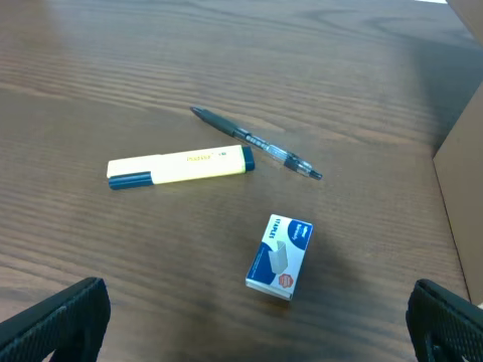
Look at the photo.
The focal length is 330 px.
The dark pen at pixel <292, 161>, left or right of the fingertips, and how much?
Options: 0.031 metres left | 0.031 metres right
Answer: 0.031 metres right
how far do I still have to push forward to be even with the dark pen at pixel <292, 161>
Options: 0.187 metres | 0.053 metres | 0.123 metres | 0.081 metres
Answer: 0.187 metres
In the photo, does the highlighter at pixel <220, 161> appear to the left of the hand?
Options: Yes | No
Answer: Yes
Find the distance between the highlighter at pixel <220, 161> and the camera.
Options: 0.190 metres | 0.267 metres
Answer: 0.267 metres
